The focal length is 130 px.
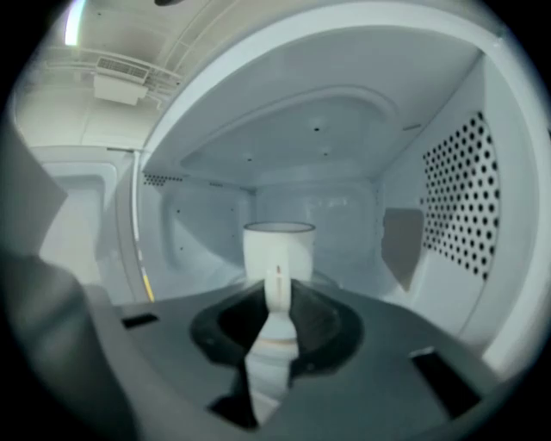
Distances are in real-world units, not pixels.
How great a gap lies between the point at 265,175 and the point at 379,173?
0.677 ft

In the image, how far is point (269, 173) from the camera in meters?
0.246

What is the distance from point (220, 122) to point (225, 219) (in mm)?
235

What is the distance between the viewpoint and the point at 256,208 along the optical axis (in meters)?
0.346

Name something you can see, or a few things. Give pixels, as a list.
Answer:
- cup (278,245)

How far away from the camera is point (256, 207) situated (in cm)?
34.5

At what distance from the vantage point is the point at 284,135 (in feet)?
0.391

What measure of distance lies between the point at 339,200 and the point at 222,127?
0.243 m

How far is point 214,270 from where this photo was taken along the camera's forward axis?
0.732 feet

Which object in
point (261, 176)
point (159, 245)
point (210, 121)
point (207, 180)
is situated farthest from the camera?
point (261, 176)

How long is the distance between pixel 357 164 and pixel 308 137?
101 millimetres

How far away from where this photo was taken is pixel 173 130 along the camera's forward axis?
2.49 inches

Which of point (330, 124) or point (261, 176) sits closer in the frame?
point (330, 124)

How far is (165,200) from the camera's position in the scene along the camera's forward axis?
15.4 cm

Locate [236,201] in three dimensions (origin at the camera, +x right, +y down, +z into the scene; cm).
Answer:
(-9.9, -3.7, 29.8)

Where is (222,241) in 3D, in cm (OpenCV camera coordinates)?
(-12.1, 5.4, 26.8)

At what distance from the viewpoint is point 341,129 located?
10.3cm

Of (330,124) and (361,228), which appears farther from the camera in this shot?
(361,228)
